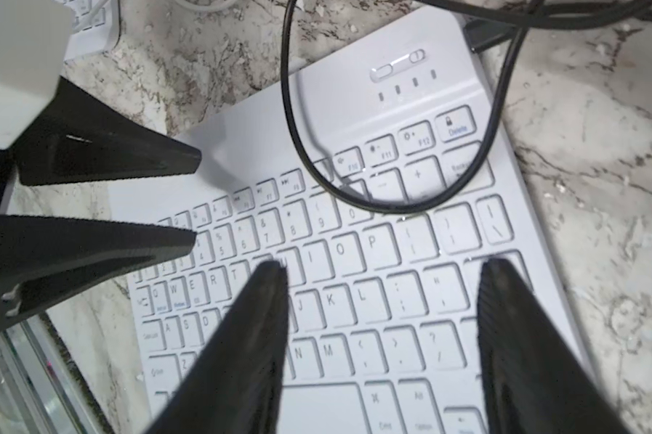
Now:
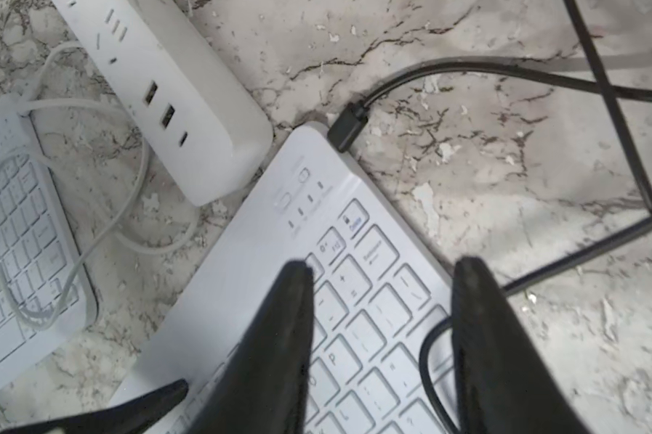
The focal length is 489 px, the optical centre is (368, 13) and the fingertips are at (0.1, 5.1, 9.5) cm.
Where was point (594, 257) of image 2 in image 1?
[649, 175]
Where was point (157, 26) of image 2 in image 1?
out of view
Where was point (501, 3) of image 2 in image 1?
out of view
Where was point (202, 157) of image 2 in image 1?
out of view
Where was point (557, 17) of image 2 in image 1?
out of view
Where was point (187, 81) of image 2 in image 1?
out of view
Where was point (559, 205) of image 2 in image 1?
[634, 112]
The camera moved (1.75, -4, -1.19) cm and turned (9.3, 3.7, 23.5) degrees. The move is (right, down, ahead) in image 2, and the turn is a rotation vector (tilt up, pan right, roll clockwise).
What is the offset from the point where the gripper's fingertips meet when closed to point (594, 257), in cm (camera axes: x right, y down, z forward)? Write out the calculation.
In image 1: (649, 175)
Lens distortion: small
With the camera's turn undone = (649, 175) rotated by (-9.3, -3.7, -23.5) degrees = (678, 134)
Disparity in y = 134 - 257 = -123 px
Pixels from centre = 134 - 13 = 121 px
Depth = (focal length · move down - pixels from centre · move ahead) / disparity = (489 · (-4) - 121 · (-1.19)) / (-123) = (-1956 - (-143.99)) / (-123) = -1812.01 / (-123) = 14.7 cm
Right of the camera ≈ 6.8 cm
Down from the camera ≈ 6.9 cm
Offset = (right, down, depth) - fingertips = (6.8, 6.9, 14.7) - (0.1, 5.1, 9.5) = (6.7, 1.8, 5.2) cm
Between the fingers? no
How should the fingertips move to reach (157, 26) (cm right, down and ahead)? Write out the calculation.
In image 1: out of view, so can't triangulate
Estimated depth ≈ 22.6 cm
Right of the camera = (x - centre x) · depth / focal length = (157 - 368) · 22.6 / 489 = -9.8 cm
Down from the camera = (y - centre y) · depth / focal length = (26 - 13) · 22.6 / 489 = 0.6 cm
Offset = (right, down, depth) - fingertips = (-9.8, 0.6, 22.6) - (0.1, 5.1, 9.5) = (-9.9, -4.5, 13.1) cm
Between the fingers? no
